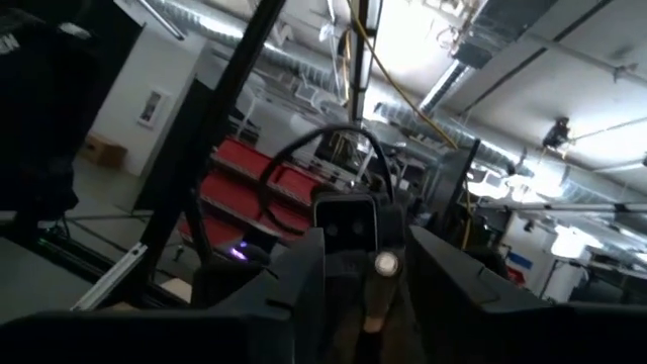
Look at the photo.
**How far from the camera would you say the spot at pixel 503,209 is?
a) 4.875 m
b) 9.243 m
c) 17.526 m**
a

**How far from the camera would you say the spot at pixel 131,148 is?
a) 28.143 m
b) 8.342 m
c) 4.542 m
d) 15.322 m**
c

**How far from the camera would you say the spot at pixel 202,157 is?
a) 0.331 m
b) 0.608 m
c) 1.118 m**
b

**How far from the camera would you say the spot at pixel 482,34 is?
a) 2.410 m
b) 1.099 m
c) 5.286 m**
a

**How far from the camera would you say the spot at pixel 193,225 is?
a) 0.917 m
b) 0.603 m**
b

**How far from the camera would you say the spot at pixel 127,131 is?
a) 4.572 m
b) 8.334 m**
a

